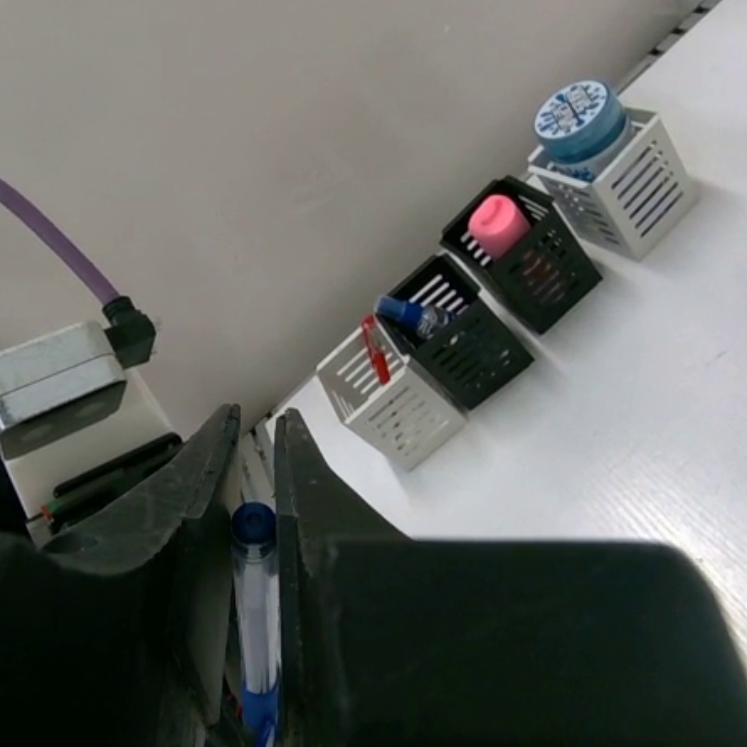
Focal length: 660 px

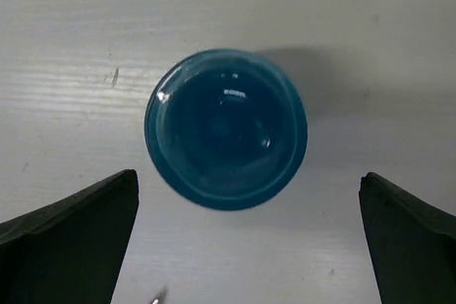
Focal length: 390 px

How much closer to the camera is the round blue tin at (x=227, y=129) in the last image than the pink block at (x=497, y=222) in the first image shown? 0.39 meters
